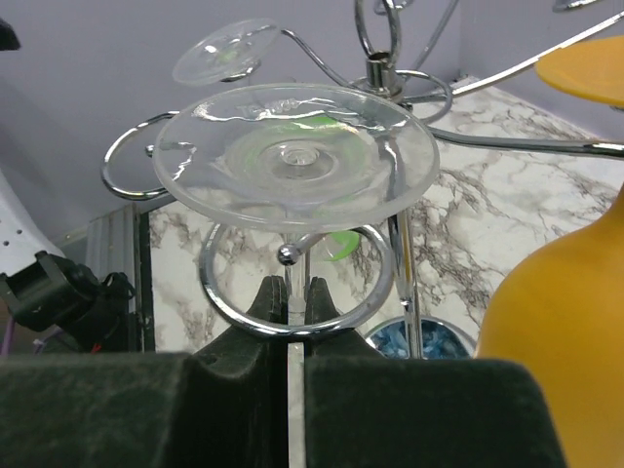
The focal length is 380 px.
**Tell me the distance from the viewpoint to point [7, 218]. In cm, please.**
Approximately 44.3 cm.

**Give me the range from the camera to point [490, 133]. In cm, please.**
64.1 cm or so.

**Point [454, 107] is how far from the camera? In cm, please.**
71.4 cm, roughly.

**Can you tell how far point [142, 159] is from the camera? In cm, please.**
Roughly 70.9 cm.

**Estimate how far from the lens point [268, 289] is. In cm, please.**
I'd say 12.6 cm.

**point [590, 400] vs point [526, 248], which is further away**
The farther one is point [526, 248].

